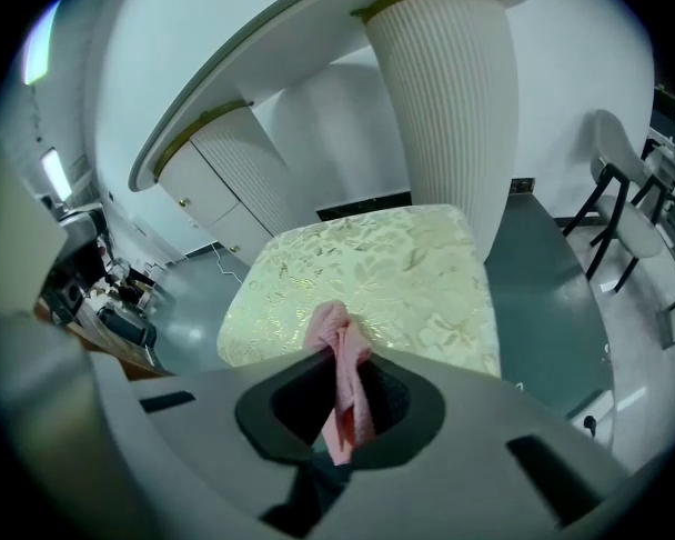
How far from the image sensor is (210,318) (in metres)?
1.11

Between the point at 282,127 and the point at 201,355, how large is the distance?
1.52 m

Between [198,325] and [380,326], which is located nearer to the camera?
[380,326]

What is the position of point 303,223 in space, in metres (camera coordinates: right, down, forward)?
(-0.133, -0.180, 0.631)

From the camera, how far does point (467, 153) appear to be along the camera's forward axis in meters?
0.22

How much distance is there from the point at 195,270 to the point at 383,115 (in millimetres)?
2448

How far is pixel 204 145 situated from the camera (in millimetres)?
298

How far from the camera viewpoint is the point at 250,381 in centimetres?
5.5

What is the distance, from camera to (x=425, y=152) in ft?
0.91

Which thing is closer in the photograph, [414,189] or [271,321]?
[271,321]

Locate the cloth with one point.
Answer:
[343,365]

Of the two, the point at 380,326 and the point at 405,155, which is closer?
the point at 380,326

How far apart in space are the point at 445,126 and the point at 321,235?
0.974 ft

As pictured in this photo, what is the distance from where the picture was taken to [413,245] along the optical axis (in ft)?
0.56

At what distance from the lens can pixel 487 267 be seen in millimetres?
473

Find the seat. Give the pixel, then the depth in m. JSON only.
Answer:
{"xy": [374, 276], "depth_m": 0.170}

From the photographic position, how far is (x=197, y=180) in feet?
1.13

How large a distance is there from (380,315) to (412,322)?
0.03 metres

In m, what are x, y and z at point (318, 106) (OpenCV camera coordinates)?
(-0.088, -0.681, 0.516)
